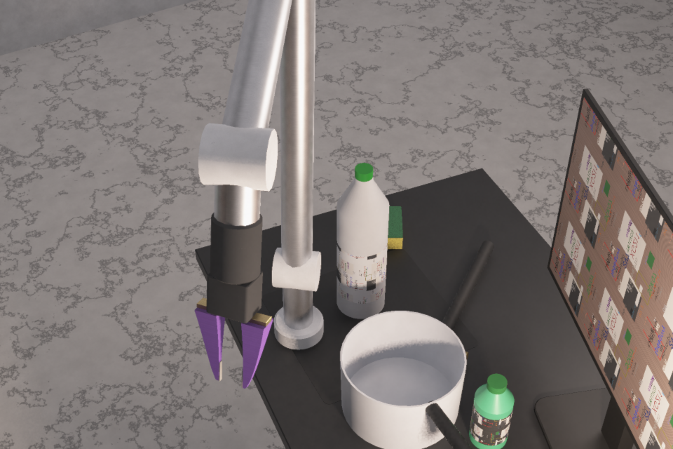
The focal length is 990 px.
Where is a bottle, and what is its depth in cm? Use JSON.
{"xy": [362, 245], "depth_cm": 165.9}
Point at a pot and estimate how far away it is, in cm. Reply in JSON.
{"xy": [403, 377], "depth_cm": 167.4}
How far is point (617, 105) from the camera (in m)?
3.601
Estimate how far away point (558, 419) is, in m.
1.601
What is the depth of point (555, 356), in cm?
171.5
